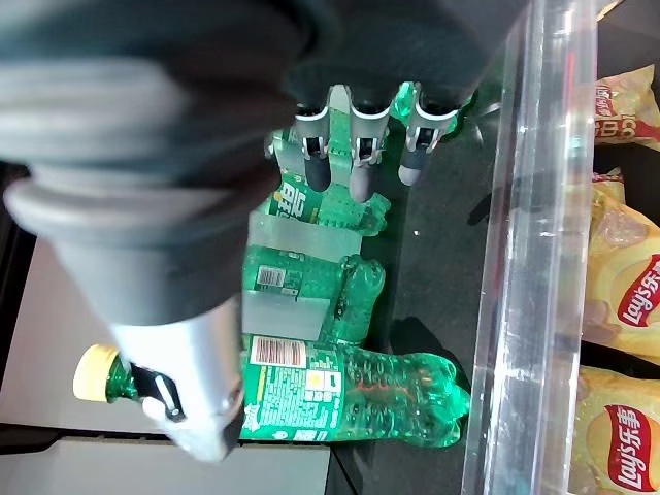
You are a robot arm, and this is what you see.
How far off is the spot at pixel [304, 285] from whoever took this picture?
Options: 85.7 cm | 58.7 cm | 40.3 cm
40.3 cm
What's the depth of the spot at pixel [439, 344] in this frame?
Options: 49.0 cm | 84.0 cm | 28.5 cm
28.5 cm
Check: the spot at pixel [470, 173] nearer than 60 cm to camera?
Options: No | Yes
Yes
Which is the more faraway one, the spot at pixel [456, 242] or the spot at pixel [184, 409]?
Options: the spot at pixel [456, 242] | the spot at pixel [184, 409]
the spot at pixel [456, 242]
Of the spot at pixel [381, 337] and the spot at pixel [383, 394], which sits deeper in the scene?
Options: the spot at pixel [381, 337] | the spot at pixel [383, 394]
the spot at pixel [381, 337]
